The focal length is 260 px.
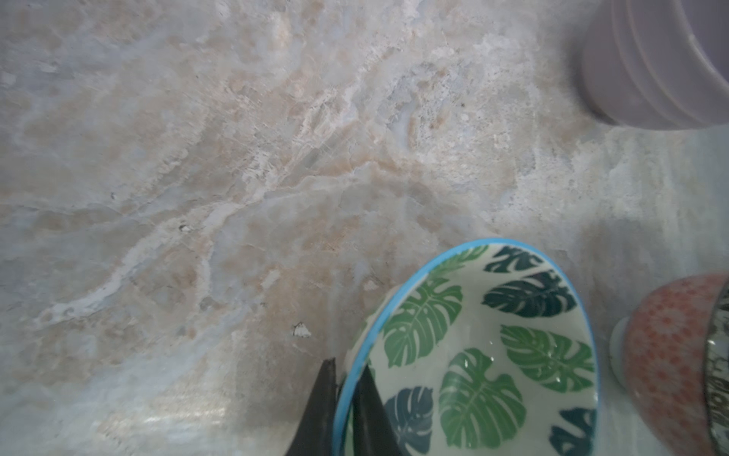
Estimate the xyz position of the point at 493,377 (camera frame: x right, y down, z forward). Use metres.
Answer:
(0.076, 0.071, 0.129)

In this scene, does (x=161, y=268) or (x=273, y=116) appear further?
(x=273, y=116)

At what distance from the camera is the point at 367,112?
155 mm

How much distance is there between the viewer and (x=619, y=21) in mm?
154

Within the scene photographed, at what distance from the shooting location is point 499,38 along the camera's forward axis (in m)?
0.186

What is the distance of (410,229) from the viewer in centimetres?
15.2

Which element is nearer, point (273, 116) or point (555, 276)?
point (555, 276)

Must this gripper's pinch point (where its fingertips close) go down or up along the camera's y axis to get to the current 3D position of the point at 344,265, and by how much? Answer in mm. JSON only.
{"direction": "up", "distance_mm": 31}

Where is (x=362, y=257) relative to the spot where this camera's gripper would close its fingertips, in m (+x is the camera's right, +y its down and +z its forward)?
(0.011, -0.035, 0.049)

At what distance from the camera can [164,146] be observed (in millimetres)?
127

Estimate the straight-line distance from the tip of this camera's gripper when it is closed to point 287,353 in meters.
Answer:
0.045

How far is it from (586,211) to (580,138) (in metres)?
0.053

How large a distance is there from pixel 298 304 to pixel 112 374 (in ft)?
0.274

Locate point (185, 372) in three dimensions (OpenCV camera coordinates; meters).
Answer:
(-0.074, 0.063, 0.118)

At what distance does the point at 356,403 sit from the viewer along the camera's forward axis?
71 millimetres

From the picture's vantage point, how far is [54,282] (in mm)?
111

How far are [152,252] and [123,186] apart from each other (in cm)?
3.3

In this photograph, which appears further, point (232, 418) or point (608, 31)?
point (608, 31)

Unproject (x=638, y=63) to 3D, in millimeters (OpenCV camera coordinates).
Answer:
(172, -90, 149)

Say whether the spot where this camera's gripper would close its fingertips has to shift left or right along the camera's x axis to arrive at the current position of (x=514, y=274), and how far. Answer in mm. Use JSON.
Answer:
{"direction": "right", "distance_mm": 77}

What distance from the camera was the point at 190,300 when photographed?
12.2 cm

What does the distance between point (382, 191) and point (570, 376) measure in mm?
120

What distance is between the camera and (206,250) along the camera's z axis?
12.6cm

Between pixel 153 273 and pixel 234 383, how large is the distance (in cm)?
6.2

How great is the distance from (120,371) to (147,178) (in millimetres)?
83
